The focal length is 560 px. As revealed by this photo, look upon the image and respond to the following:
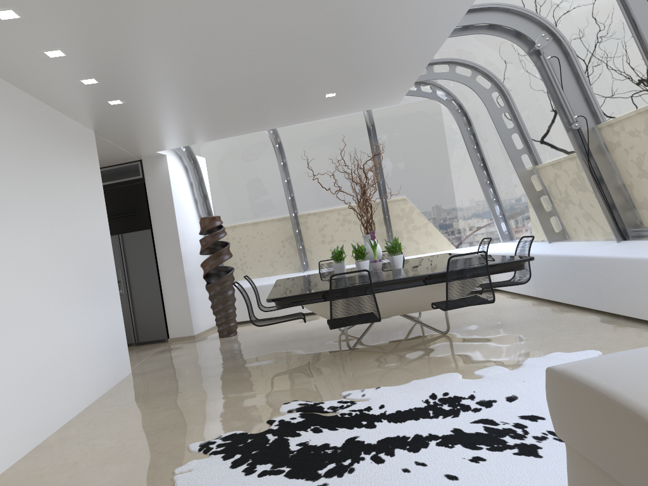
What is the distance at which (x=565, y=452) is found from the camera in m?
2.70

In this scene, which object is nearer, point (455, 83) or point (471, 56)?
point (471, 56)

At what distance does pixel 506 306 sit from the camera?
7254 millimetres

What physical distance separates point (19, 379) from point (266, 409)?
183 centimetres

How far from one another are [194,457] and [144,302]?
5.81m

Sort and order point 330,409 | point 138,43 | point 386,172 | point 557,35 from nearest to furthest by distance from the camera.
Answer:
point 330,409, point 138,43, point 557,35, point 386,172

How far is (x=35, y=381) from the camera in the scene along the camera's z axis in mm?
4357

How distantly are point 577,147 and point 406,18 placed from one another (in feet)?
7.72

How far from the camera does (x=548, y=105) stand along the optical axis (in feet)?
21.0

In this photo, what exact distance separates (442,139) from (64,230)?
5841mm

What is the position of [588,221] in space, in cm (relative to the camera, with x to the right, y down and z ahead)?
(311, -25, 660)

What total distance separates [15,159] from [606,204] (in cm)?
551

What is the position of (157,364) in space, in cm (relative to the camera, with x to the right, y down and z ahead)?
(-208, 151, 698)

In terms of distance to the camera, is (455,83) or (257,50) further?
(455,83)

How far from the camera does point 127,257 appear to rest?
890cm

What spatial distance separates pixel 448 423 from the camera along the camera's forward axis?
334cm

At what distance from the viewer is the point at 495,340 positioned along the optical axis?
541cm

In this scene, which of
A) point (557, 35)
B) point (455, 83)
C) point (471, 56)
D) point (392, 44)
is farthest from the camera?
point (455, 83)

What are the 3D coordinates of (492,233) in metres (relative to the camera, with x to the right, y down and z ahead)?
(2.79, -0.15, 9.29)

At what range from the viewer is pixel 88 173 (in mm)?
6279

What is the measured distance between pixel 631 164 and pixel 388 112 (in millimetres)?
4140

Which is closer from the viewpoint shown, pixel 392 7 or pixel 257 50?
pixel 392 7

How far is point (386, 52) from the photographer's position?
5.42 meters
